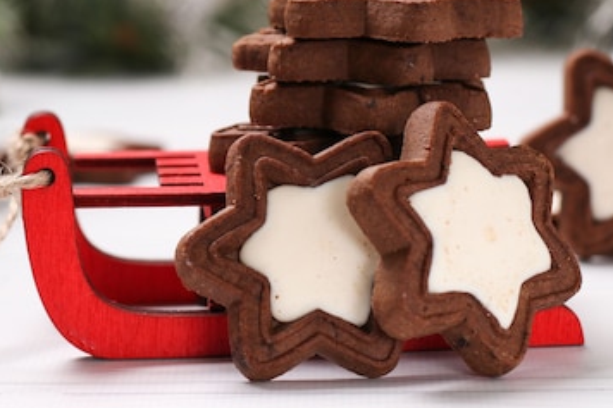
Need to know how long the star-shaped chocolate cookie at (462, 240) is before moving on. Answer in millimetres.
54
